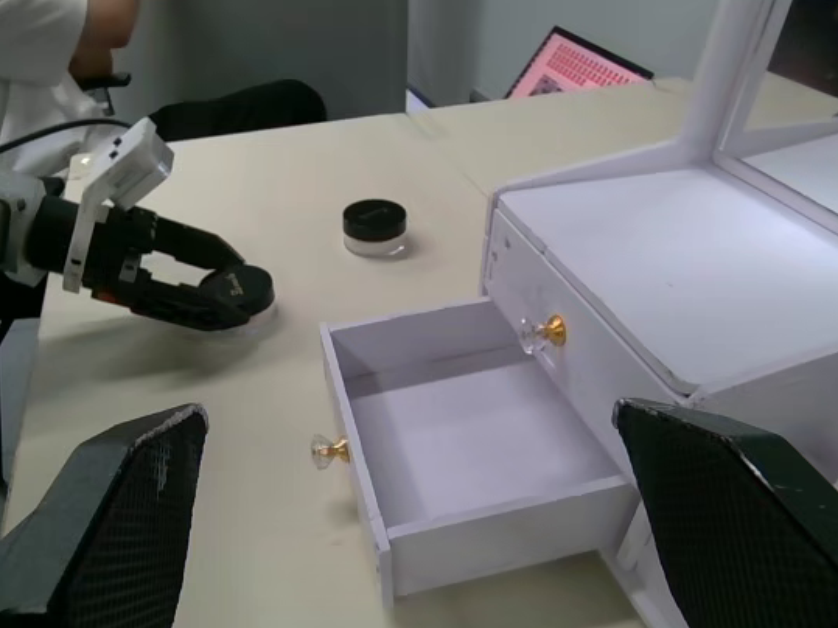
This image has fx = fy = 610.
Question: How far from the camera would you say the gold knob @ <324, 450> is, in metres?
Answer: 0.306 meters.

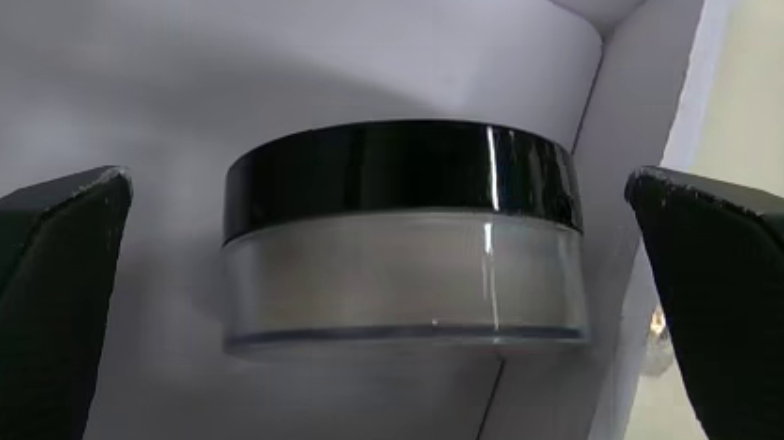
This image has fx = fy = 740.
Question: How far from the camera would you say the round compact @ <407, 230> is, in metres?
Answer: 0.095 meters.

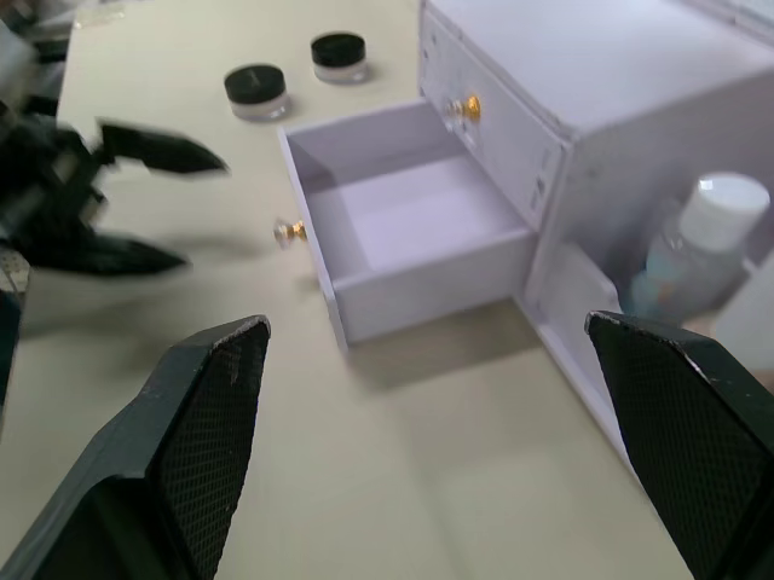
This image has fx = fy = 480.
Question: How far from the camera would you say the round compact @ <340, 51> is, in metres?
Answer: 0.461 meters.

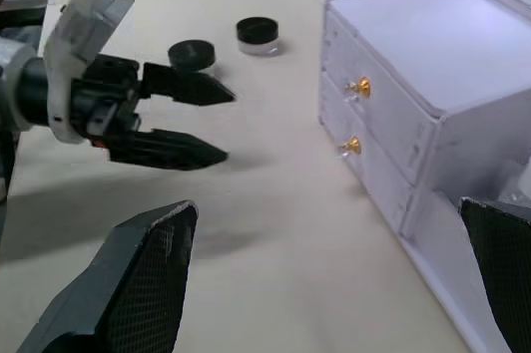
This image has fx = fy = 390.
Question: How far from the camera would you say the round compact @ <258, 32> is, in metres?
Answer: 0.487 meters.

